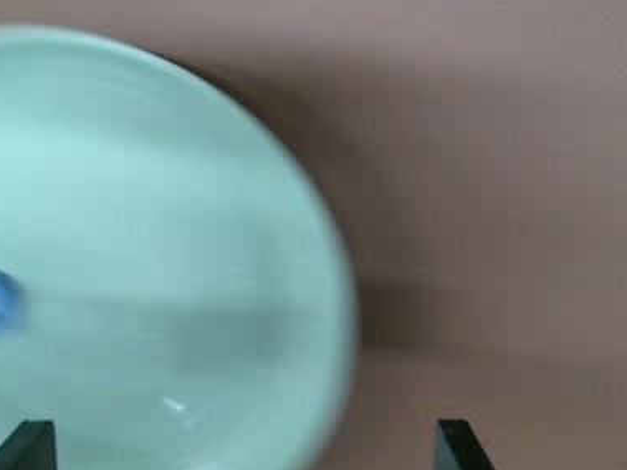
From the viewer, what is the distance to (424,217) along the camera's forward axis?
236 mm

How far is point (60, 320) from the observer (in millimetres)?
242

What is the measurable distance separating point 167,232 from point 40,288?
5.4cm

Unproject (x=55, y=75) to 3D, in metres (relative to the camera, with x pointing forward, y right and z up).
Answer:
(0.204, -0.085, 0.052)

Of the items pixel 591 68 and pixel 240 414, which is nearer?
pixel 591 68

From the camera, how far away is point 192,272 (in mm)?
236

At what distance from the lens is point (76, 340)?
24.5cm

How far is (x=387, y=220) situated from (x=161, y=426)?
12.1 cm

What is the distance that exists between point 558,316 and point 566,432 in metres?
0.053

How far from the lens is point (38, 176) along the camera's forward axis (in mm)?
222

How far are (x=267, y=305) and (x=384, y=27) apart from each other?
10.7cm

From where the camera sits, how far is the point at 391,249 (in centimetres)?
24.0

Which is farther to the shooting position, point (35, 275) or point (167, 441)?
point (167, 441)

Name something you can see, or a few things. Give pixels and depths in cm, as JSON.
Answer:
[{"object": "green plate", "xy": [85, 167], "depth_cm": 22.1}]

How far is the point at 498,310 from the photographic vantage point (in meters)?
0.250

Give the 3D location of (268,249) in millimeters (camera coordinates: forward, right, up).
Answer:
(229, -16, -5)

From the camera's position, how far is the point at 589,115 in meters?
0.225

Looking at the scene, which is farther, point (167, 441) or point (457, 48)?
point (167, 441)
